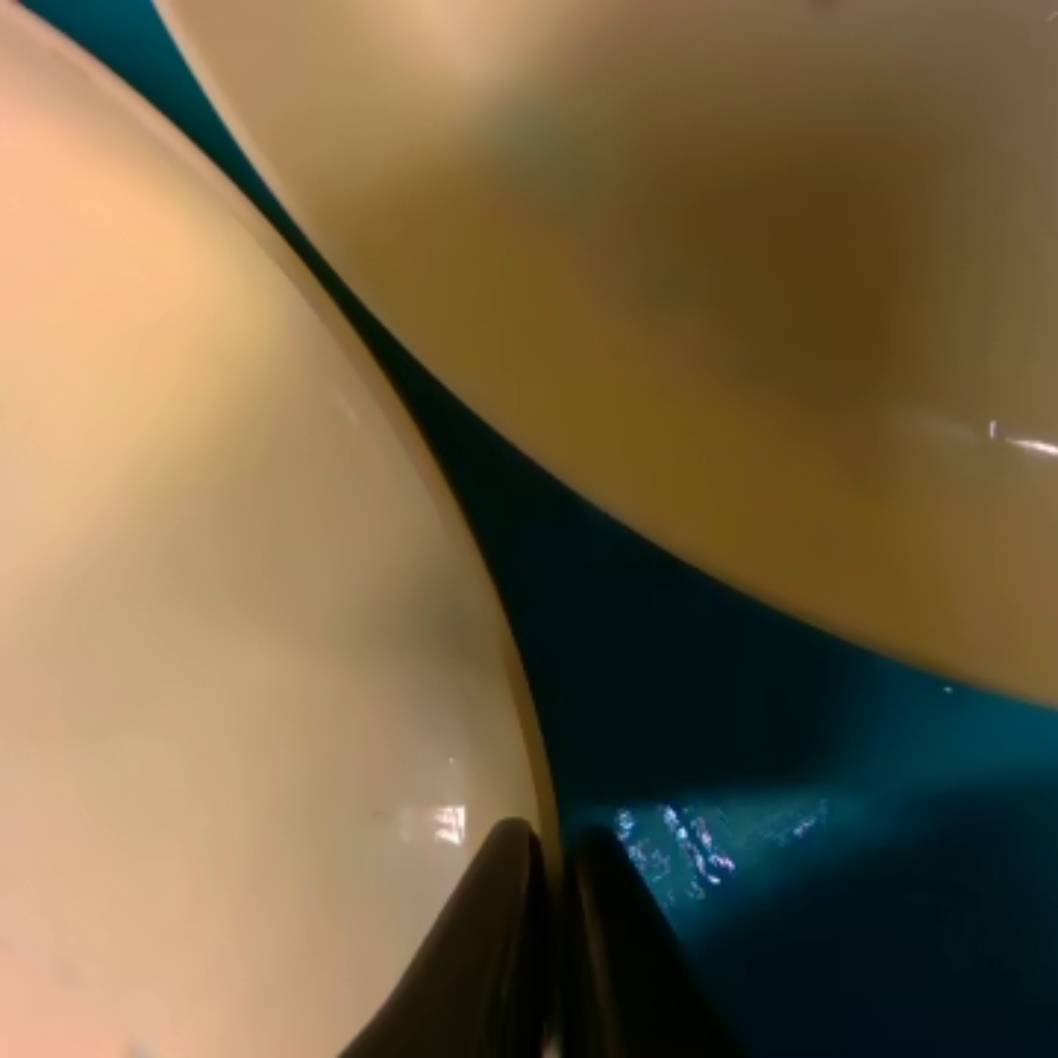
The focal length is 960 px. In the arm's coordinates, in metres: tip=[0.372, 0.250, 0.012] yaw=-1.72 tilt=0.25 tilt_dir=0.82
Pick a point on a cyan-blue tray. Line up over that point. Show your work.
Cyan-blue tray: pixel (1003, 883)
Where the gripper would land: (572, 802)
Error right in the picture ~ 0.046 m
Error up in the picture ~ -0.003 m
Picture right, in the arm's axes = (cos(yaw), sin(yaw)) = (cos(-1.72), sin(-1.72)) = (-0.149, -0.989)
Picture up, in the arm's axes = (-sin(yaw), cos(yaw)) = (0.989, -0.149)
Move = error right * picture right + error up * picture up = 0.046 * (-0.149, -0.989) + (-0.003) * (0.989, -0.149) = (-0.010, -0.045) m
Target = tip + move = (0.372, 0.250) + (-0.010, -0.045) = (0.362, 0.205) m
Distance to move = sqrt((-0.010)**2 + (-0.045)**2) = 0.046 m
Already lined up (within 0.02 m)? 0.046 >= 0.02, so no
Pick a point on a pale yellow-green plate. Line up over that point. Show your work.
Pale yellow-green plate: pixel (60, 530)
Where the gripper would land: (572, 802)
Error right in the picture ~ -0.061 m
Error up in the picture ~ 0.028 m
Picture right, in the arm's axes = (cos(yaw), sin(yaw)) = (cos(-1.72), sin(-1.72)) = (-0.149, -0.989)
Picture up, in the arm's axes = (-sin(yaw), cos(yaw)) = (0.989, -0.149)
Move = error right * picture right + error up * picture up = -0.061 * (-0.149, -0.989) + 0.028 * (0.989, -0.149) = (0.037, 0.056) m
Target = tip + move = (0.372, 0.250) + (0.037, 0.056) = (0.409, 0.306) m
Distance to move = sqrt(0.037**2 + 0.056**2) = 0.067 m
Already lined up (within 0.02 m)? 0.067 >= 0.02, so no
